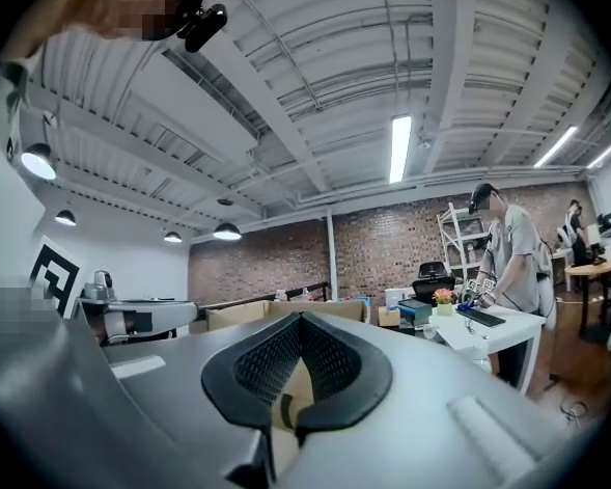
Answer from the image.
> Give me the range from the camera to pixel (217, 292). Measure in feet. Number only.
14.4
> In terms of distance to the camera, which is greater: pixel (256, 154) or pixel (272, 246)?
pixel (272, 246)
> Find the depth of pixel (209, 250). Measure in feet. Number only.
15.9
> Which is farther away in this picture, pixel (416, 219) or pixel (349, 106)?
pixel (416, 219)
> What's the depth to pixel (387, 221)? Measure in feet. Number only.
9.5
